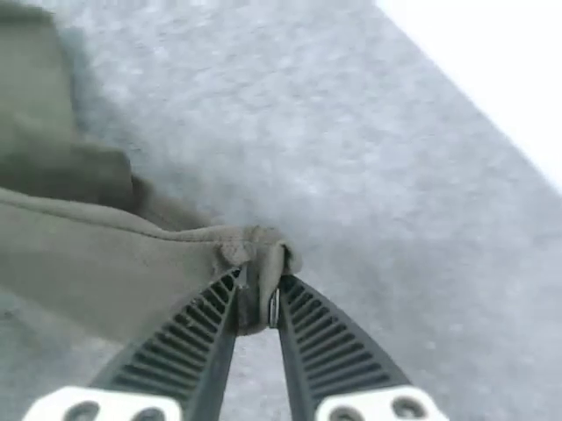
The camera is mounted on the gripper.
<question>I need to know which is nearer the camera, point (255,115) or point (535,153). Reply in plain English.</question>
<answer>Point (255,115) is closer to the camera.</answer>
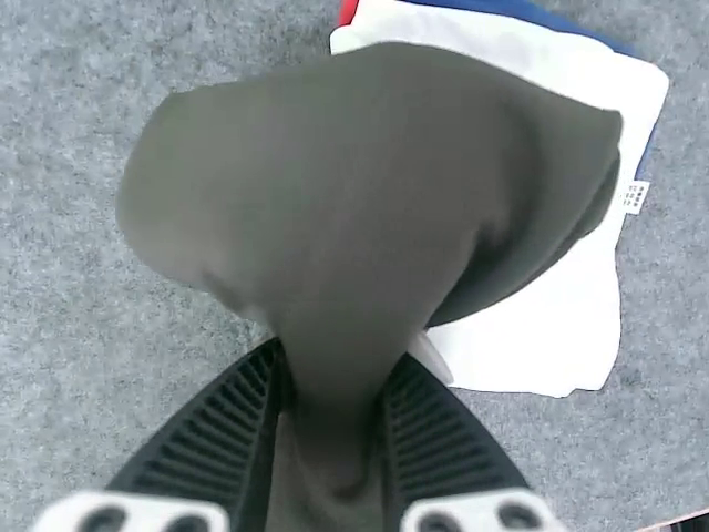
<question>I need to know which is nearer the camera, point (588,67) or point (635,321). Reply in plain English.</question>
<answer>Point (588,67) is closer to the camera.</answer>
